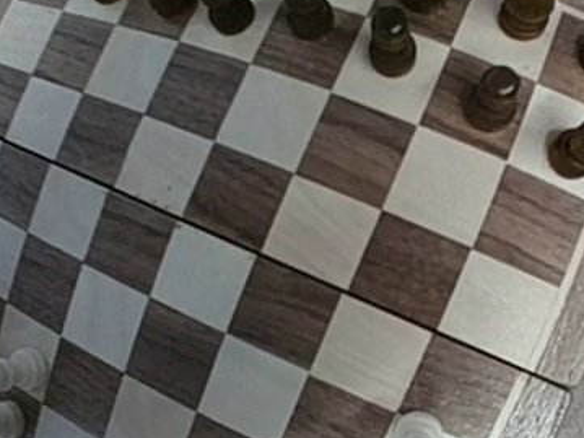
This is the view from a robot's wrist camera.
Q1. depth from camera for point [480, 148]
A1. approx. 0.165 meters

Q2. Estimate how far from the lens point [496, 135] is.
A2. approx. 0.164 meters

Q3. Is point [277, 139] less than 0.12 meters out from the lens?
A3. nope

